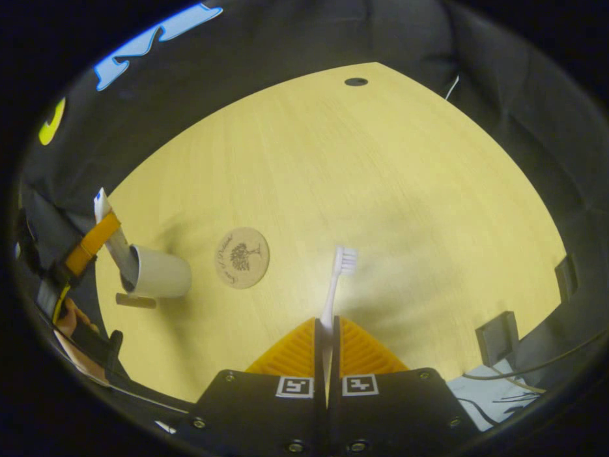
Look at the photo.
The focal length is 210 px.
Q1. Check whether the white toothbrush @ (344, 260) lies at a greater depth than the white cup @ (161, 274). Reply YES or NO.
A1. NO

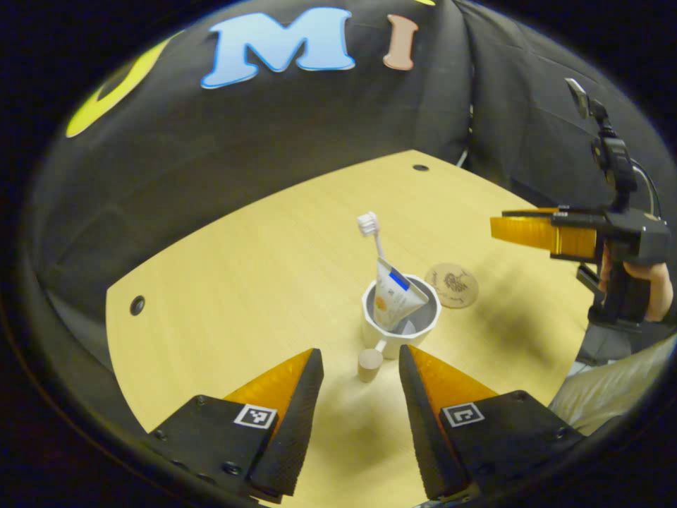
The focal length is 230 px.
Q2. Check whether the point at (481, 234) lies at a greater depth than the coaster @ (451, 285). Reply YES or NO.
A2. YES

